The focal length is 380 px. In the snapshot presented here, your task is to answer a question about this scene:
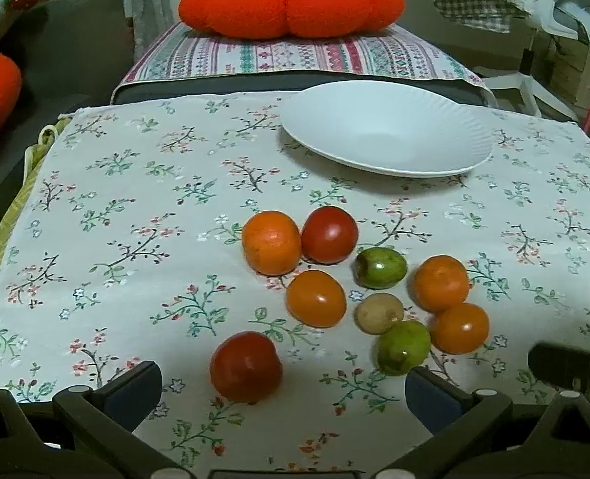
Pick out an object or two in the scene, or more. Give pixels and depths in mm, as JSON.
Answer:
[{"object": "flowered tablecloth", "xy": [131, 215], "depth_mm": 307}, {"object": "small brown fruit", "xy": [379, 312], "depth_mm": 215}, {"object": "red tomato", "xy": [329, 235], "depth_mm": 255}, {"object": "empty white plate", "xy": [384, 129], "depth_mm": 410}]

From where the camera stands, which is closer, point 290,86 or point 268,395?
point 268,395

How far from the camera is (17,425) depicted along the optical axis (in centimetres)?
6.1

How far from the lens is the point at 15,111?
0.42 m

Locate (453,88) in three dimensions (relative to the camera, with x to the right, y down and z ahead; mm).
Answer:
(236, -231, 508)

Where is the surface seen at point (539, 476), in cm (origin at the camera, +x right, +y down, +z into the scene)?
(4.5, 4.1, 4.9)

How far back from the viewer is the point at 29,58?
453 millimetres

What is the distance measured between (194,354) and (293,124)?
9.31 inches

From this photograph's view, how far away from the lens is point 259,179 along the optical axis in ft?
1.12

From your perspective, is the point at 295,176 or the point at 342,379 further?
the point at 295,176

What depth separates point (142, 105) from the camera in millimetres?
426

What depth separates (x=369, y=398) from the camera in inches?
7.59

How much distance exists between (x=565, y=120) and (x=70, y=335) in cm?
181.7

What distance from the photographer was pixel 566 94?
5.273 ft

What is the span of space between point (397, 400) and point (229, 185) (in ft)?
0.74

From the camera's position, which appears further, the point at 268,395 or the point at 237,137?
the point at 237,137

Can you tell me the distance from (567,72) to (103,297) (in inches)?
91.43

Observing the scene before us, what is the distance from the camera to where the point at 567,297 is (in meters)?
0.24
